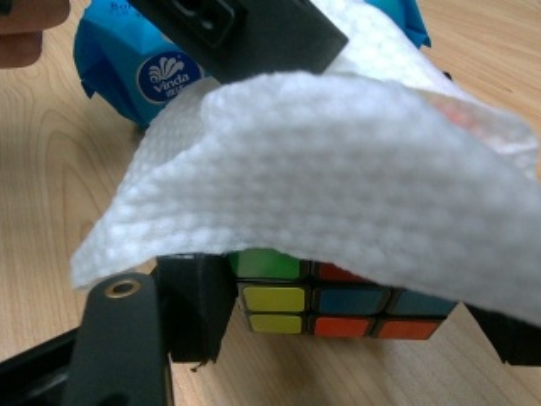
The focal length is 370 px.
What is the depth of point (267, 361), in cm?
13.6
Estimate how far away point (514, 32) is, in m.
0.334
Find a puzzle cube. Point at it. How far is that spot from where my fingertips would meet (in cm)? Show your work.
Where the fingertips would meet: at (337, 224), depth ≈ 11.2 cm
Puzzle cube: at (323, 305), depth ≈ 9.3 cm
Ahead = object depth − fingertip depth = 9.3 − 11.2 = -1.9 cm
Right of the fingertips ≈ -0.5 cm
Down from the fingertips ≈ 2.0 cm
Distance = √(ahead² + right² + down²) = √((-1.9)² + (-0.5)² + 2.0²) = 2.8 cm
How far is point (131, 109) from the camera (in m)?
0.213
